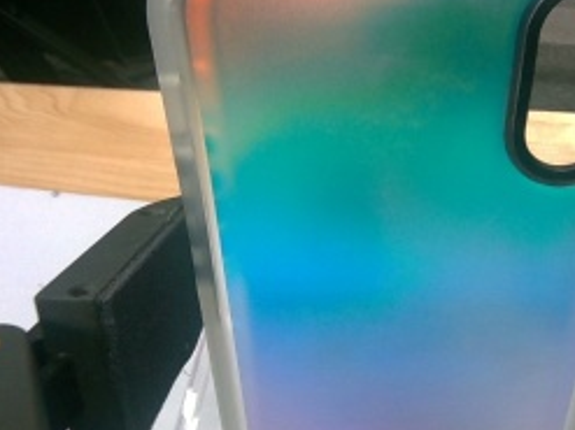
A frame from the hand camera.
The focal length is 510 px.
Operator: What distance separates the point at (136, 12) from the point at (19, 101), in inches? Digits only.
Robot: 40.0
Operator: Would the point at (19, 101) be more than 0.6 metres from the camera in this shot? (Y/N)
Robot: N.
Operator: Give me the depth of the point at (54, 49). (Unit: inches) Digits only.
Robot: 55.9
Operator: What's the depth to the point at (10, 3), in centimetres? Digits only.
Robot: 134.3
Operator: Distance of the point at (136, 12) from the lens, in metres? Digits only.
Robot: 1.297
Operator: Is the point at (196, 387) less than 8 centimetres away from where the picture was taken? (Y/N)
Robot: N.
